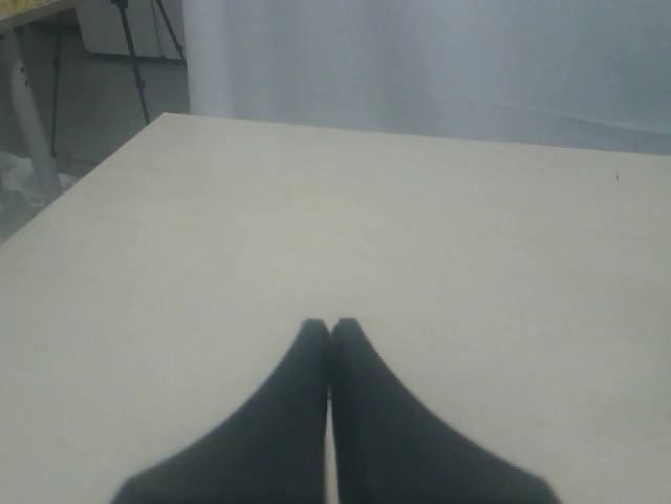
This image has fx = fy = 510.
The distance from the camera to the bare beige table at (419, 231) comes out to 0.48 meters.
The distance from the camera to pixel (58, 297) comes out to 0.40 meters.
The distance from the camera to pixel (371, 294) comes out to 0.41 meters.
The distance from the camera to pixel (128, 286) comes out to 0.41 meters.
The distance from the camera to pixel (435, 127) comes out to 0.93 meters.
